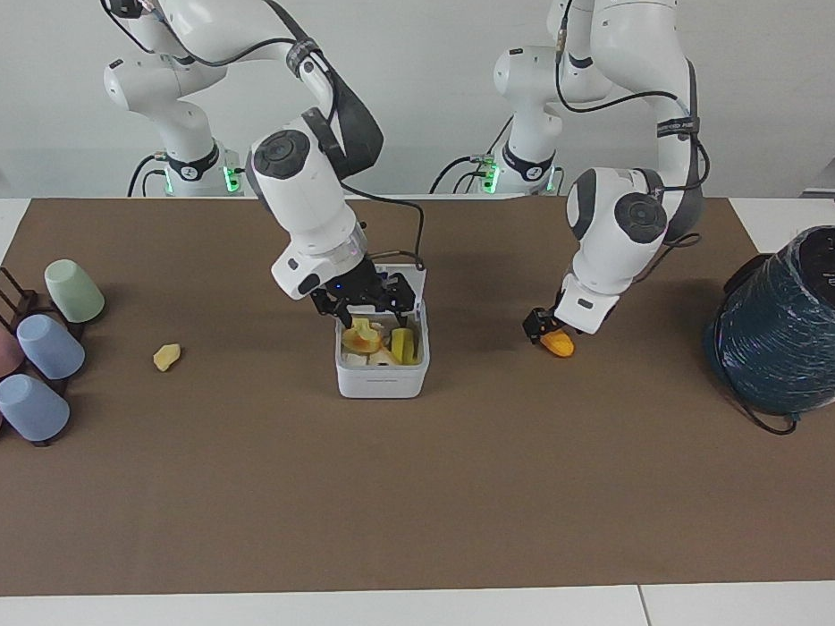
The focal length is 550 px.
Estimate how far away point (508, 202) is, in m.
1.248
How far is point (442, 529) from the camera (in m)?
0.831
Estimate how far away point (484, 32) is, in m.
1.596
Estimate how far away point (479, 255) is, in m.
1.155
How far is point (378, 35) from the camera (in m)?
1.591
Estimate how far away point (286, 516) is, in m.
0.837
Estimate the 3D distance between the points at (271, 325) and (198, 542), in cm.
39.1
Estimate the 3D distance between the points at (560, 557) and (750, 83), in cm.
172.1
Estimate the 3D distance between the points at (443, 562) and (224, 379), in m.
0.469
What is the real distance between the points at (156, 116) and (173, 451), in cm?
68.6
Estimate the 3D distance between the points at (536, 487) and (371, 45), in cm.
131.4
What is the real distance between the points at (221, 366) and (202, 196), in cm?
53.3
